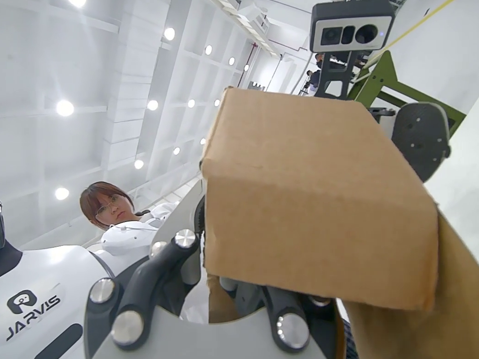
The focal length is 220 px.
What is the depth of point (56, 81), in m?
3.112
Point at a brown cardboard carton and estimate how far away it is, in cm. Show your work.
Pixel: (315, 204)
Edges: (207, 186), (436, 212)
Size in pixels = √((436 − 207)² + (212 − 186)²) = 230 px
Real size ≈ 6.5 cm
Depth = focal length × real size ÷ size in pixels = 220 × 6.5 ÷ 230 = 6.2 cm
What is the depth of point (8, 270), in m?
0.318
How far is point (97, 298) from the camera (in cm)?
6.8
